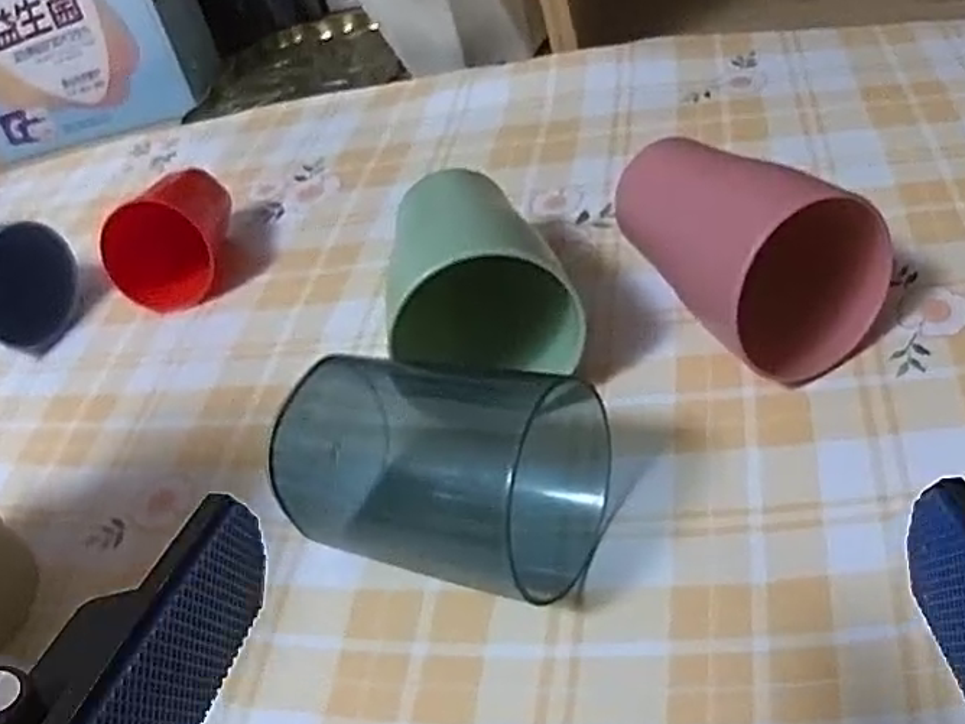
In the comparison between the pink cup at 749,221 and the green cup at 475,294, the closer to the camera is the pink cup.
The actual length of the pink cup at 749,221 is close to 115 mm.
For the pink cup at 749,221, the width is 63 mm.
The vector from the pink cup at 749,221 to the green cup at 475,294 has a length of 115 mm.
